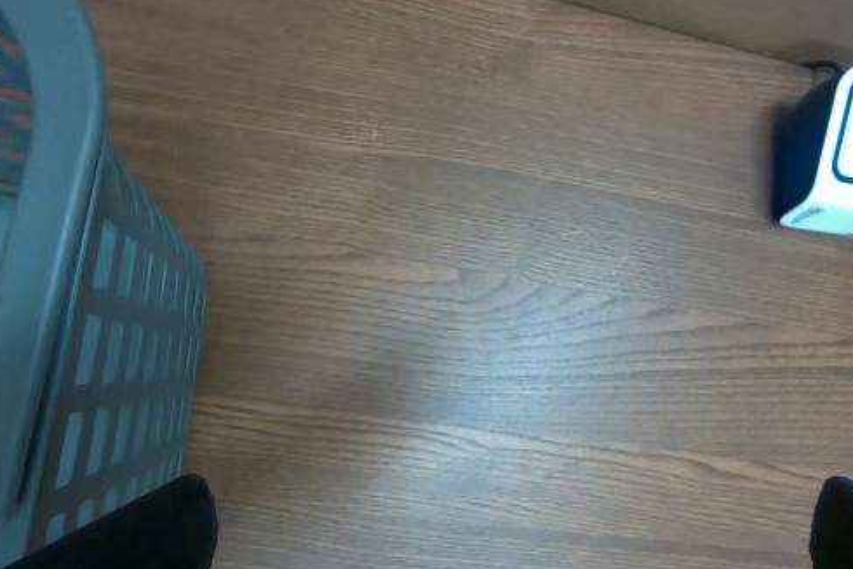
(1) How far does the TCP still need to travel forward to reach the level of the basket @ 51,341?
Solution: 54mm
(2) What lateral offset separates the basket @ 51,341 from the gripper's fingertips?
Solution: Left: 116mm
